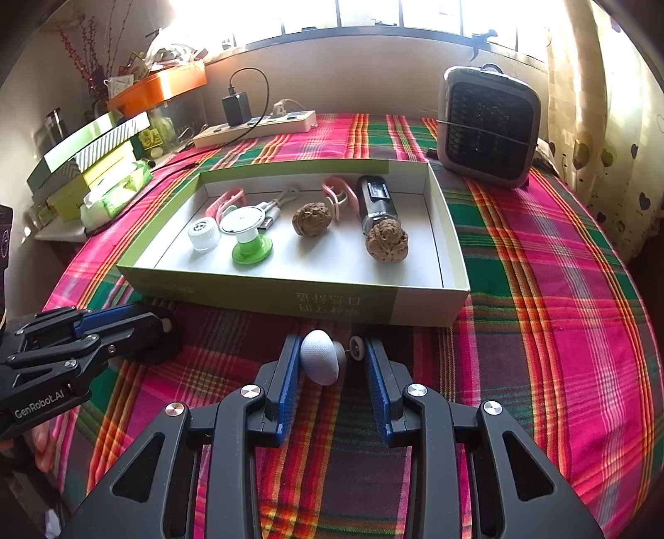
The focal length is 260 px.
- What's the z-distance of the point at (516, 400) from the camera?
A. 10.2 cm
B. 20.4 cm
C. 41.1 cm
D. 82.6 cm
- A. 10.2 cm
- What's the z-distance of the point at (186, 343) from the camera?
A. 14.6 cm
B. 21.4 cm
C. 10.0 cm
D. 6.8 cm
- A. 14.6 cm
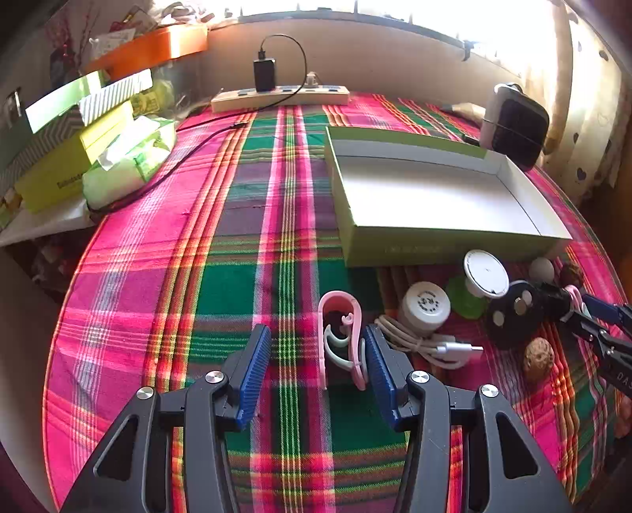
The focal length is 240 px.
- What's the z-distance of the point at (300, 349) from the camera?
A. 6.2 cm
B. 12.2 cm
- B. 12.2 cm
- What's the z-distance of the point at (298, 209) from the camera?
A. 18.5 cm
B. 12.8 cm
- A. 18.5 cm
